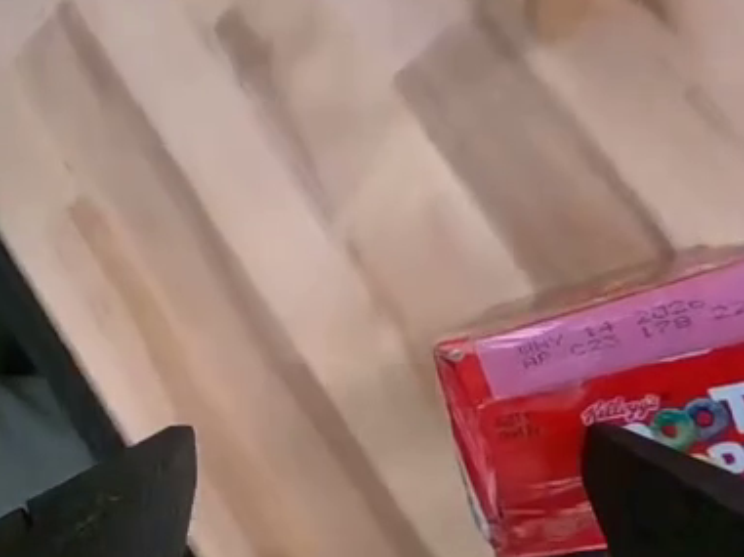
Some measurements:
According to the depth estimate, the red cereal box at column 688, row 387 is 12 centimeters from the camera.
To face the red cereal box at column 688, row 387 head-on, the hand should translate 6 centimeters to the right and 0 centimeters up.
